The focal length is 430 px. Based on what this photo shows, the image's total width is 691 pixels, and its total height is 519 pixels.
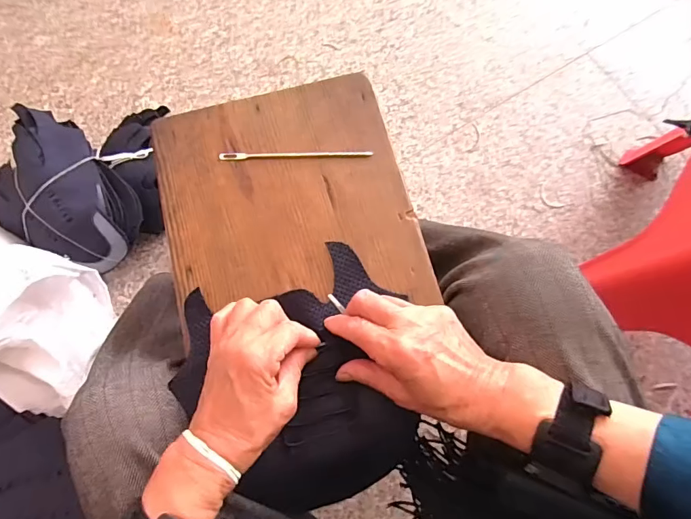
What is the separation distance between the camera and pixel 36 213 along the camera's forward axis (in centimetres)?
67.7

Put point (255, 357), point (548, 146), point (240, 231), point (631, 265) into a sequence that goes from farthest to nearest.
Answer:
point (548, 146), point (631, 265), point (240, 231), point (255, 357)

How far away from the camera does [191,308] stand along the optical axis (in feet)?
1.23

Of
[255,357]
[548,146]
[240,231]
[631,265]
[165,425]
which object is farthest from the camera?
[548,146]

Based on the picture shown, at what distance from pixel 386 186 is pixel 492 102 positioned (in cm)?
63.0

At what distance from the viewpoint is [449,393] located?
30.6cm

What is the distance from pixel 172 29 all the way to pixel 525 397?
102.2 cm

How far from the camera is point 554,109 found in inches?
36.07

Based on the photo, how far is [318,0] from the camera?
97.2cm

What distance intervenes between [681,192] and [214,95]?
32.68 inches

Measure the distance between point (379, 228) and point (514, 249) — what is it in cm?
11.7

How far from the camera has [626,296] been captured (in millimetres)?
617

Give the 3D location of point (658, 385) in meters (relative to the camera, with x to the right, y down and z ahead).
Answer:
(0.545, 0.220, 0.786)

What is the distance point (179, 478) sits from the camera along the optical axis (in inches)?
10.90

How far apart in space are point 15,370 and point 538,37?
114.6 centimetres

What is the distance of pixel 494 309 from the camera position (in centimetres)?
35.0

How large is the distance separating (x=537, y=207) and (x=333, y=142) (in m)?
0.58

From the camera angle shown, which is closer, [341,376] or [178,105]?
[341,376]

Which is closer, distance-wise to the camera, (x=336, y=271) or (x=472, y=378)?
(x=472, y=378)

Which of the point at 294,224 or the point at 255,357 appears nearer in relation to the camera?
the point at 255,357

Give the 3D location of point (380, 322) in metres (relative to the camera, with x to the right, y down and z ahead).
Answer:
(0.026, 0.048, 0.329)

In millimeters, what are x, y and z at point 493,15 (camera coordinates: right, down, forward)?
(323, -537, 968)

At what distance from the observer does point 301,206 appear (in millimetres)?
408
